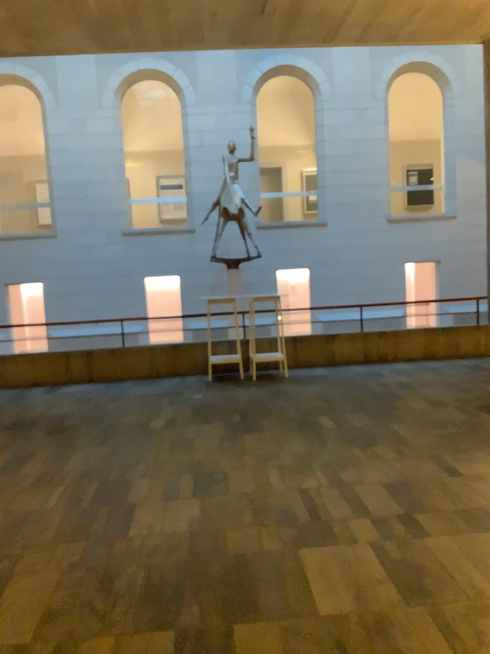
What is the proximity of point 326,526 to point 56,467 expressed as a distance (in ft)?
7.66

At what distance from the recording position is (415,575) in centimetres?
271

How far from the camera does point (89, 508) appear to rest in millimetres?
3633

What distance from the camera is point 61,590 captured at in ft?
8.90

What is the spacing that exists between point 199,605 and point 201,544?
0.55 m

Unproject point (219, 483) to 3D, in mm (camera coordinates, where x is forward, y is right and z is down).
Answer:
(3965, -177, 1181)

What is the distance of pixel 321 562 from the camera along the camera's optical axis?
285cm

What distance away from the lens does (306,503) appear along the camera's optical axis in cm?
357

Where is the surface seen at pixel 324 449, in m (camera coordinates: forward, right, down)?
(4.55, 0.67, 1.08)

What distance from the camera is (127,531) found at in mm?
3289

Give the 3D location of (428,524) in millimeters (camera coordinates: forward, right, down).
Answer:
(3227, 1091, 1202)

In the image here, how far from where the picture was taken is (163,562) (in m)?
2.92

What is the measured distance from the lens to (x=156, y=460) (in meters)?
4.49

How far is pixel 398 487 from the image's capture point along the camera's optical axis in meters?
3.74
